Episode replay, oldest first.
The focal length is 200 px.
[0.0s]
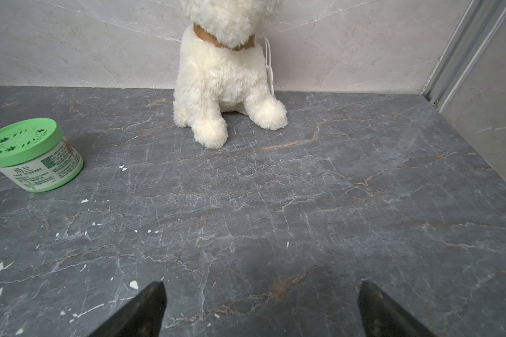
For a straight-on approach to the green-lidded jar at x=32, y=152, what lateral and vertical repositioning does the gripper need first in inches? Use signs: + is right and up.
-9.3, 0.7

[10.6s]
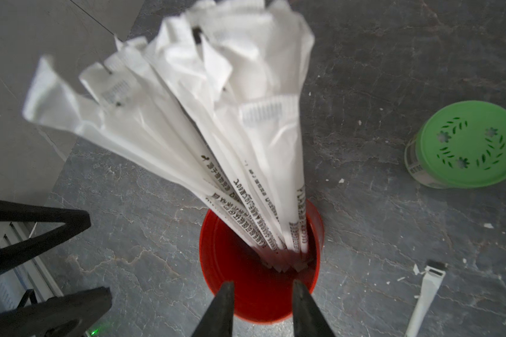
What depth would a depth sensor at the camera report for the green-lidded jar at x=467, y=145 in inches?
6.5

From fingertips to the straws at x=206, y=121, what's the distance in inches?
3.0

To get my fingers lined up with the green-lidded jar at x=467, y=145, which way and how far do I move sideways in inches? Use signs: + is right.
6.5

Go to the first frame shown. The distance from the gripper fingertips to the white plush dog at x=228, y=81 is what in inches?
8.7

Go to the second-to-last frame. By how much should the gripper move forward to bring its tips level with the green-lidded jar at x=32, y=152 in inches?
5.0

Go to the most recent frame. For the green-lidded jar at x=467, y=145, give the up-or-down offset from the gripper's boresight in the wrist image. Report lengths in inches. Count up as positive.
1.4

